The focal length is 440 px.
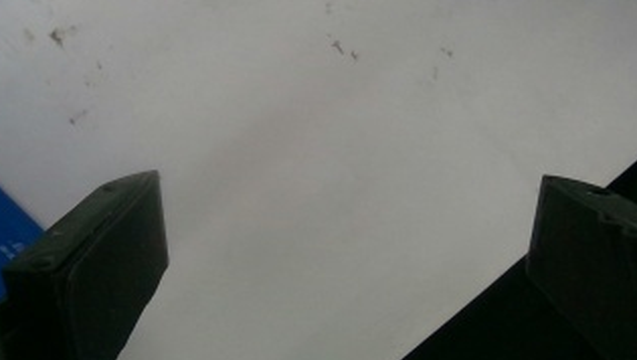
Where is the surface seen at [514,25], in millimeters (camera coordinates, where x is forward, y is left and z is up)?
(243, -108, 86)

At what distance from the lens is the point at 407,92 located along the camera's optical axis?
0.24m

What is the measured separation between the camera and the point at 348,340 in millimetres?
259

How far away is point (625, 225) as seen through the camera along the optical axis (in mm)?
73

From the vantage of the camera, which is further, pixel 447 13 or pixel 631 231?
pixel 447 13

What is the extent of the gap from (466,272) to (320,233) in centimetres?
8.9

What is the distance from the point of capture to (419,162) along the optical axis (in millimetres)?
248

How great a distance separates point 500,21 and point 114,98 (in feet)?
0.69

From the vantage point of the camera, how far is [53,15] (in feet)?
0.70

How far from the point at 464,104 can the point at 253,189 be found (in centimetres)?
12.6

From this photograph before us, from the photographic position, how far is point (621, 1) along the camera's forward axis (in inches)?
9.78

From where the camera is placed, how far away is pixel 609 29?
9.85 inches

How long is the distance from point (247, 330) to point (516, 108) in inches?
7.77

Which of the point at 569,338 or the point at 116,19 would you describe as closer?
the point at 116,19

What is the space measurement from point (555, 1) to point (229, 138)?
0.640 ft

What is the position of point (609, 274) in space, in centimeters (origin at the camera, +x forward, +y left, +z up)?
(7.6, -4.9, -1.6)

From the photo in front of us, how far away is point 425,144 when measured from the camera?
0.25 meters

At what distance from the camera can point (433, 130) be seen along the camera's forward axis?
0.25 meters

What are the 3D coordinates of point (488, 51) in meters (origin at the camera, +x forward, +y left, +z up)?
(0.243, -0.094, 0.071)

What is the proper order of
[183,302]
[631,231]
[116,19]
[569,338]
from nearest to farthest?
1. [631,231]
2. [116,19]
3. [183,302]
4. [569,338]

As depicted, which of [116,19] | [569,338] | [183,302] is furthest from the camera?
[569,338]

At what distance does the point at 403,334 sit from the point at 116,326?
8.43 inches

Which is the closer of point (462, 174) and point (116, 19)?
point (116, 19)
